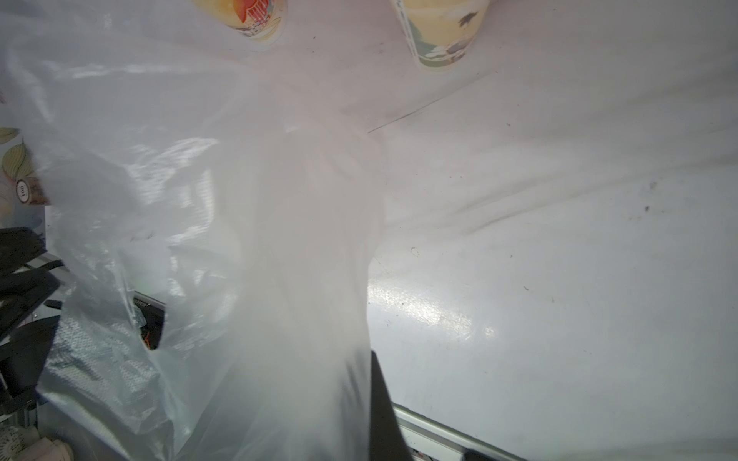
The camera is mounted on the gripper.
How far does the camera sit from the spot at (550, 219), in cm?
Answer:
24.0
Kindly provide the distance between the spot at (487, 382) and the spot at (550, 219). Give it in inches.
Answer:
6.7
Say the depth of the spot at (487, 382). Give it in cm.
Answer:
27.4
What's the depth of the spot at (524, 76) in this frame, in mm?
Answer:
233
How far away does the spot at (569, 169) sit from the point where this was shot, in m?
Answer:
0.232
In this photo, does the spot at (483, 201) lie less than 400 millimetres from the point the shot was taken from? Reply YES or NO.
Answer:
YES
